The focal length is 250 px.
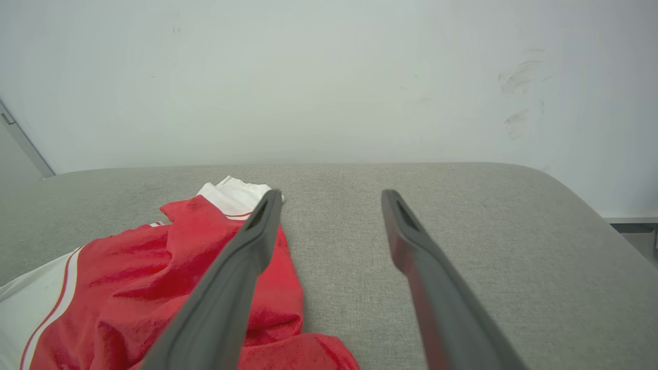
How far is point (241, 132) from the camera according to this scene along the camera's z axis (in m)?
0.661

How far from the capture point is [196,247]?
248 mm

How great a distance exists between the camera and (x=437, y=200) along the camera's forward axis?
1.182 feet

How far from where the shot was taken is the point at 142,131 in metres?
0.692

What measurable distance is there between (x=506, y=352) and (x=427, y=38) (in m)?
0.585

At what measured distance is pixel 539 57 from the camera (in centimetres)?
49.9

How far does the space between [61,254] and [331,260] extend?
1.181ft

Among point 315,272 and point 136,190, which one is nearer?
point 315,272

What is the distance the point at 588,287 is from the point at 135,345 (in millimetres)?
408

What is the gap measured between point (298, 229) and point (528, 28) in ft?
1.930

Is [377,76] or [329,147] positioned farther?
[329,147]

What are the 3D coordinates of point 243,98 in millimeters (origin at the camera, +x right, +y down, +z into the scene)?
(-204, -204, 611)

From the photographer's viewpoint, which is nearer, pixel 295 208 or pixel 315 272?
pixel 315 272

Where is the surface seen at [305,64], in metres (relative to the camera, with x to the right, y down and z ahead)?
(-0.050, -0.261, 0.556)

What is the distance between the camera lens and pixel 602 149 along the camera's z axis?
585 mm

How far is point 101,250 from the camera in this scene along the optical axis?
0.282m

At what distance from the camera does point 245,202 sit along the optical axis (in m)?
0.369

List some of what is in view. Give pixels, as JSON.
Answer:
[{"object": "garment", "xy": [153, 278]}]
